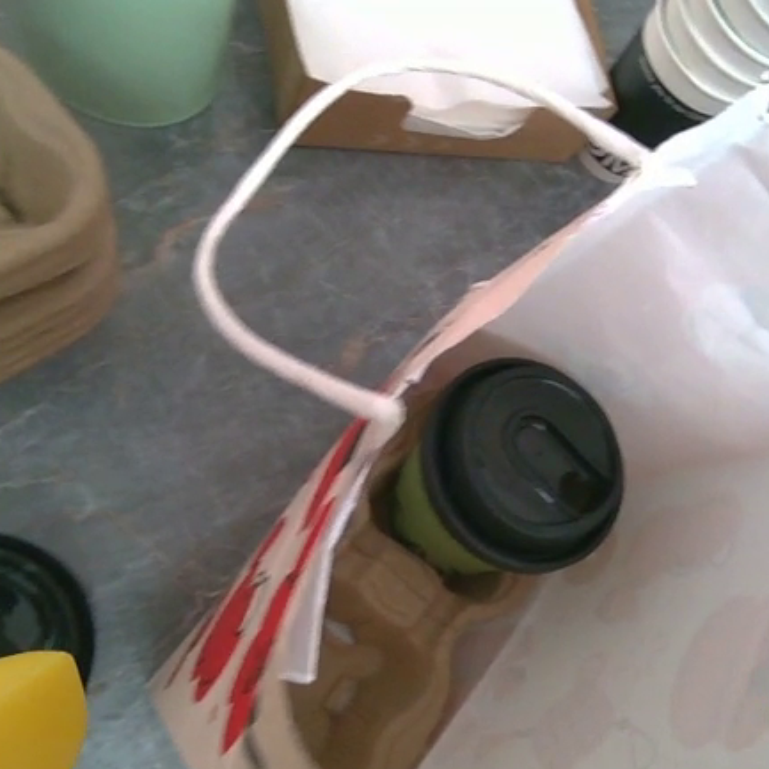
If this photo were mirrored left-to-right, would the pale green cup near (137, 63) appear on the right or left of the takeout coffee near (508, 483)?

Right

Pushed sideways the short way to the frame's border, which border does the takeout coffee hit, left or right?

Right

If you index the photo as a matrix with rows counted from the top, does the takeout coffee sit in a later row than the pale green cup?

Yes

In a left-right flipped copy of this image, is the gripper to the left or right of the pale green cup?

Left

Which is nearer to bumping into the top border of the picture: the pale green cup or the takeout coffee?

The pale green cup

